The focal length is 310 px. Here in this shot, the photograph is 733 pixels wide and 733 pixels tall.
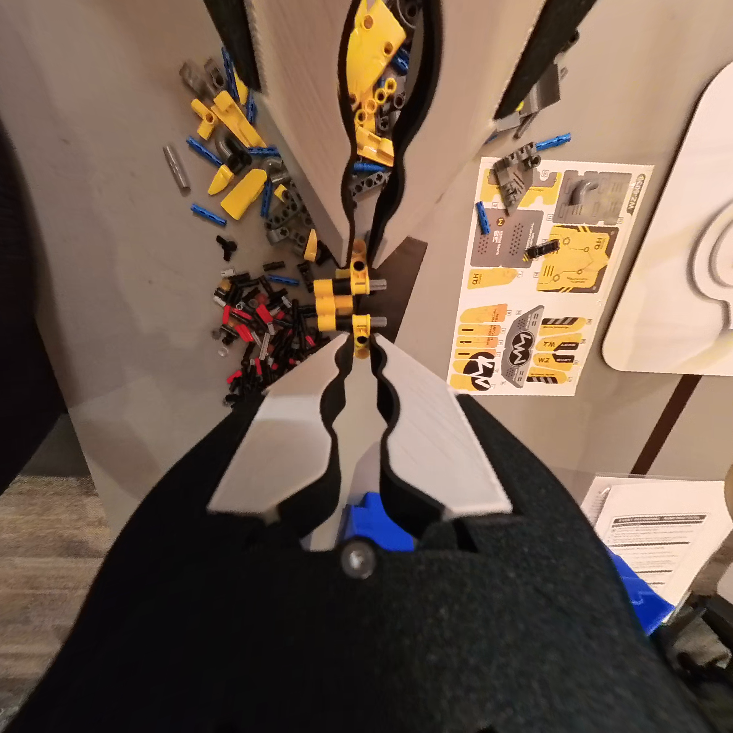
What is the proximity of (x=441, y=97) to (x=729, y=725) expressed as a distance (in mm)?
2288

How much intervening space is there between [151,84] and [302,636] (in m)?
0.294

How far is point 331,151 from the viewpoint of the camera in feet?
0.281

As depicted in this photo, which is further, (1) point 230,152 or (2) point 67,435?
(2) point 67,435

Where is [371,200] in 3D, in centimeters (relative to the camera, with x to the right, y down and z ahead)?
(0.4, -12.3, 22.7)

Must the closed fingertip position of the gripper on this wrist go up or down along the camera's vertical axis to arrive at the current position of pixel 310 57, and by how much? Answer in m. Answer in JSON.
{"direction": "up", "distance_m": 0.055}

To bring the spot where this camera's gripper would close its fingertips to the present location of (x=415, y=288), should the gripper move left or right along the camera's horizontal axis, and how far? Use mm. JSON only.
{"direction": "right", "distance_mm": 41}

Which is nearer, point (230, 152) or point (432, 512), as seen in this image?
point (432, 512)

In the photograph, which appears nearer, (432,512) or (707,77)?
(432,512)

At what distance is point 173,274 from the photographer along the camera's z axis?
9.48 inches

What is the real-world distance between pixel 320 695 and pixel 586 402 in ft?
1.149

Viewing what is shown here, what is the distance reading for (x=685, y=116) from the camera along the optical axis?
0.705 feet

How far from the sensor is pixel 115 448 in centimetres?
30.2

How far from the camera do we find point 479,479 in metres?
0.070

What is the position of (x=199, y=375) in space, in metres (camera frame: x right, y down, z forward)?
(-0.150, 0.008, 0.276)

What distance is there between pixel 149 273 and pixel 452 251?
23.9cm

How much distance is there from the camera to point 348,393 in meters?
0.291

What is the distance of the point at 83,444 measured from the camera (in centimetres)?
29.9

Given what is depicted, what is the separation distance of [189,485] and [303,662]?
43mm

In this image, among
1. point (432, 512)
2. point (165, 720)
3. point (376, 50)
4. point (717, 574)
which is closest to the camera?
point (165, 720)

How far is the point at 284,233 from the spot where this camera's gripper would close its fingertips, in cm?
13.0

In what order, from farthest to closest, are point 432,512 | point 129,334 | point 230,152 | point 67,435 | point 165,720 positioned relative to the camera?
point 67,435
point 129,334
point 230,152
point 432,512
point 165,720

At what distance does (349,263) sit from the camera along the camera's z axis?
0.424 ft

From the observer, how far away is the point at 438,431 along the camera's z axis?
83mm

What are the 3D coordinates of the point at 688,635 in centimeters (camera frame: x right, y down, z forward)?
(178.8, 149.0, 170.6)

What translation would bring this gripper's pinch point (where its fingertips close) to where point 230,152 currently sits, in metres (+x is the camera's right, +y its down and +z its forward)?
(-0.091, -0.129, 0.053)

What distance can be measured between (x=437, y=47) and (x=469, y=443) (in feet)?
0.305
